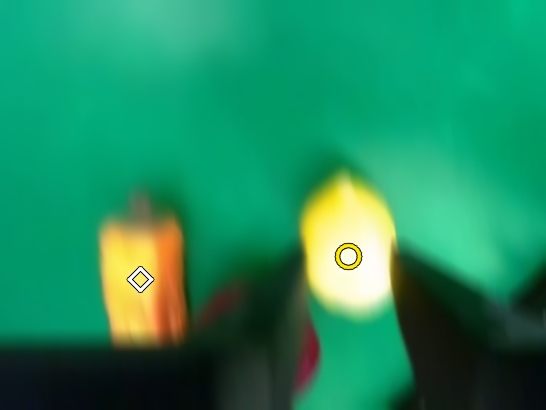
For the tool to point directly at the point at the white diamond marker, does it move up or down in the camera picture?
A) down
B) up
A
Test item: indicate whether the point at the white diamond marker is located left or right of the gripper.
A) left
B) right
A
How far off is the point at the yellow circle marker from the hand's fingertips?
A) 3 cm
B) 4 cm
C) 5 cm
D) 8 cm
C
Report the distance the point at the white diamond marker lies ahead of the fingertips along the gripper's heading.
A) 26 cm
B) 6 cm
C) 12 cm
B
